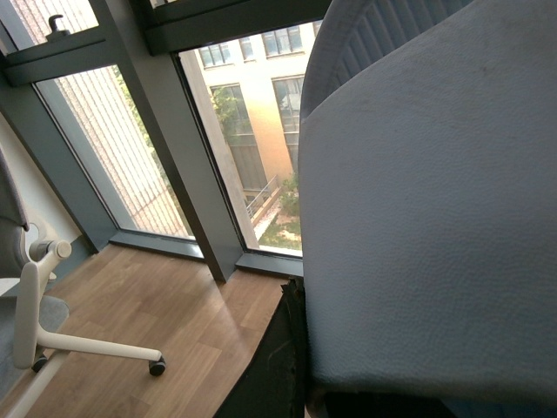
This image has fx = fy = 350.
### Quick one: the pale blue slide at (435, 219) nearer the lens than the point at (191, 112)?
yes

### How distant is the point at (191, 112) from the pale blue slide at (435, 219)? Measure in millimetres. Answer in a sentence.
The straight-line distance between the pale blue slide at (435, 219) and the point at (191, 112) is 1047 mm.

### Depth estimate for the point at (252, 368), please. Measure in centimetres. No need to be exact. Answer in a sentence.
The distance between the lens and the point at (252, 368) is 6 cm.

